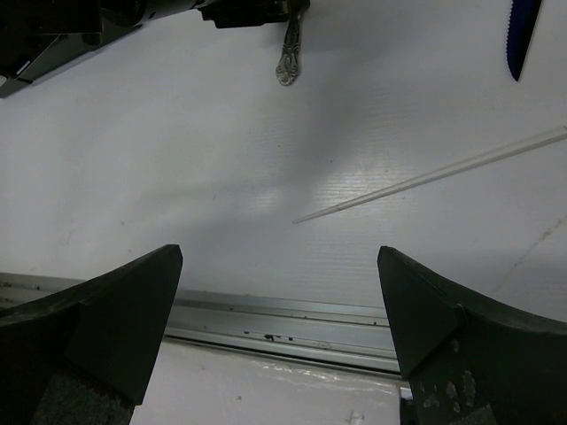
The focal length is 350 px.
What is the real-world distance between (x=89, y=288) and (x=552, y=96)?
1.019ft

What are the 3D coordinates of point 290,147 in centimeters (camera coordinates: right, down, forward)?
(-0.1, -6.3, 35.3)

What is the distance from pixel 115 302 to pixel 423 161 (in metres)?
0.263

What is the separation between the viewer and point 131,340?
0.105m

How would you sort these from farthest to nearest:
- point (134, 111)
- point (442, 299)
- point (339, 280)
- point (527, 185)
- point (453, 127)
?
point (134, 111), point (339, 280), point (453, 127), point (527, 185), point (442, 299)

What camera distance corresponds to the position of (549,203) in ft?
0.829

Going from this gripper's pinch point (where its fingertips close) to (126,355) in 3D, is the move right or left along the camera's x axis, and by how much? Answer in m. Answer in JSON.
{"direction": "left", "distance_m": 0.043}

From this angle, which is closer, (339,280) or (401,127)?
(401,127)

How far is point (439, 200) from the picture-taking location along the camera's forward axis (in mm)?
288

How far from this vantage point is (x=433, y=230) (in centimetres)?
29.0

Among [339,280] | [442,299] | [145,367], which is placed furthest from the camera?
[339,280]

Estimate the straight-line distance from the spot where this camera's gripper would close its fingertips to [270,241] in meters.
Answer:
0.215

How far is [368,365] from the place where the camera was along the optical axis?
0.324 meters

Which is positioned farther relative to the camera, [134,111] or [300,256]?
[134,111]

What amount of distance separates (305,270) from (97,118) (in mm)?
385

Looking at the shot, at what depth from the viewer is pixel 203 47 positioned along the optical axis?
406mm

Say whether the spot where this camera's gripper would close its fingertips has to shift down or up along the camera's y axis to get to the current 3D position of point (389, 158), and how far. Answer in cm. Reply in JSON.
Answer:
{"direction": "up", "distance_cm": 6.5}

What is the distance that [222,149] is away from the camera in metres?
0.392

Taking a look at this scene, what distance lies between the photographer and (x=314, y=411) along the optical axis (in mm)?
334

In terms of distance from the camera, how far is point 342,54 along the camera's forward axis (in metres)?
0.327

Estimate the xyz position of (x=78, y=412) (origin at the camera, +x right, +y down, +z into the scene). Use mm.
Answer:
(-51, 48, 81)

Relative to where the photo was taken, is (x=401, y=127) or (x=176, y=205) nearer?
(x=401, y=127)

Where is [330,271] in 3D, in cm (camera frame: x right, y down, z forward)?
(3.7, 5.9, 33.3)

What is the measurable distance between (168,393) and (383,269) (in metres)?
0.388

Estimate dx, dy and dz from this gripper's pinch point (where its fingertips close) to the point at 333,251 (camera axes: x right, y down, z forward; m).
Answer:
(0.046, 0.020, 0.182)

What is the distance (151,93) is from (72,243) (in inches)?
10.51

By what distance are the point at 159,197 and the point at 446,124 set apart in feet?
1.105
